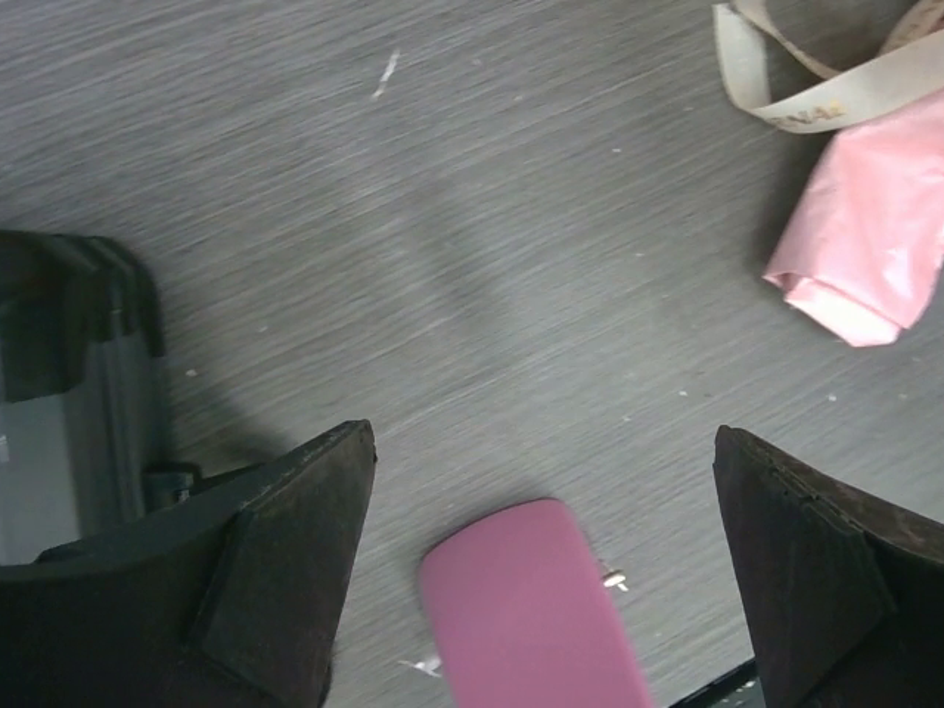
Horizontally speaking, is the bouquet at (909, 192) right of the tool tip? Yes
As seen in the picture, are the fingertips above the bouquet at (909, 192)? No
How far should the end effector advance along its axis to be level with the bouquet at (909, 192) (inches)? 7.5in
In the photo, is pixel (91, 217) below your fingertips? No
